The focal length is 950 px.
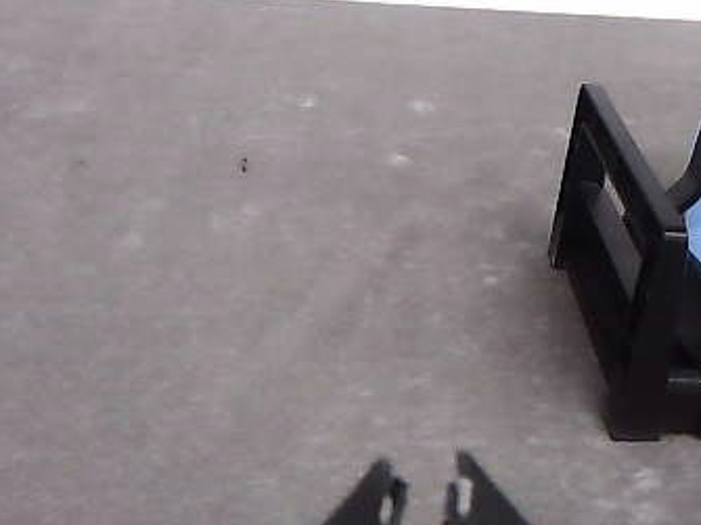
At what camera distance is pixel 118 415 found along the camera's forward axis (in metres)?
0.32

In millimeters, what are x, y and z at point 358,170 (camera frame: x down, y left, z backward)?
(-46, -4, -477)

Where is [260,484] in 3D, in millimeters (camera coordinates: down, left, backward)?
(67, 27, -290)

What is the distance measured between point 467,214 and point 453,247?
0.03 m

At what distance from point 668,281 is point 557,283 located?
114mm

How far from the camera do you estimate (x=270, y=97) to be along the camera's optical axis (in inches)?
21.69

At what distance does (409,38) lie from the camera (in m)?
0.66

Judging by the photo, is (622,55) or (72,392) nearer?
(72,392)

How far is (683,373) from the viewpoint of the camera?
308mm

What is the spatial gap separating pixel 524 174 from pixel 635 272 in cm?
17.4

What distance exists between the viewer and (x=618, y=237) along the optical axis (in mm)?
337

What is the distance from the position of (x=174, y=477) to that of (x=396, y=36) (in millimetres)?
437

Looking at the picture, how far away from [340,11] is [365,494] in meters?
0.62

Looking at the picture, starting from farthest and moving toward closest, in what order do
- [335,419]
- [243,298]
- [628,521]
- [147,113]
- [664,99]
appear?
[664,99]
[147,113]
[243,298]
[335,419]
[628,521]

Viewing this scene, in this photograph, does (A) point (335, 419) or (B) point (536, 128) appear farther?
(B) point (536, 128)

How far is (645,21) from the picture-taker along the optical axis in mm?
722

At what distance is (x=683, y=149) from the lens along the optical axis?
0.52m

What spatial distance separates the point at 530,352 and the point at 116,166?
0.746 ft

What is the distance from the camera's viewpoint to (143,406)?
0.32 meters

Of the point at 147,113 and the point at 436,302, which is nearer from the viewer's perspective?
the point at 436,302

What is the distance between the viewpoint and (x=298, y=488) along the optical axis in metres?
0.29

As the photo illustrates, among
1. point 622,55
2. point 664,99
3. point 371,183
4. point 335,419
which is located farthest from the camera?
point 622,55

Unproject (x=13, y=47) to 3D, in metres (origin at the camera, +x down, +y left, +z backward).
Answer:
(-0.131, 0.204, -0.598)
